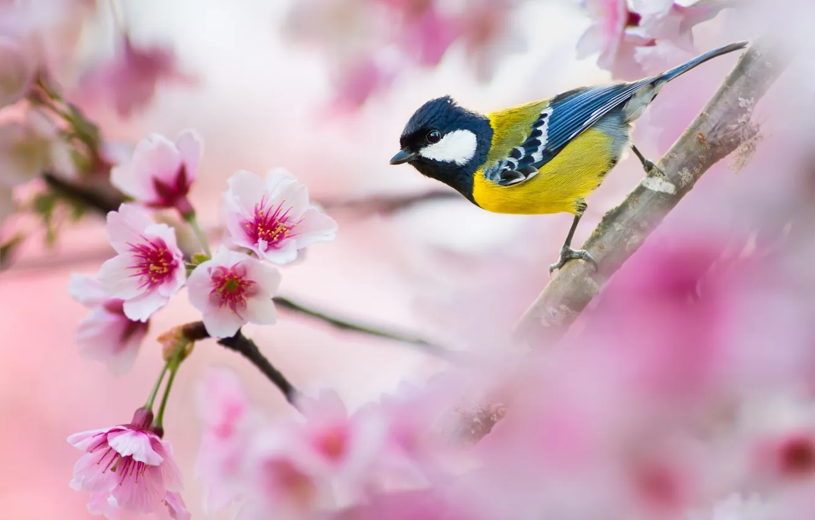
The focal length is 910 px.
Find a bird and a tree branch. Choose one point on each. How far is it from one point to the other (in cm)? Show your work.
Bird: at (537, 147), depth ≈ 31.1 cm
Tree branch: at (635, 220), depth ≈ 28.6 cm
Gap in the image plane ≈ 3.8 cm
Depth gap = 31.1 − 28.6 = 2.5 cm
Total distance = √(gap in the image plane² + depth gap²) = √(3.8² + 2.5²) = 4.5 cm
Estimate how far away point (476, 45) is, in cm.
38.9
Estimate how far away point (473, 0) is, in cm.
39.0
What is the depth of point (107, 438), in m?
0.29
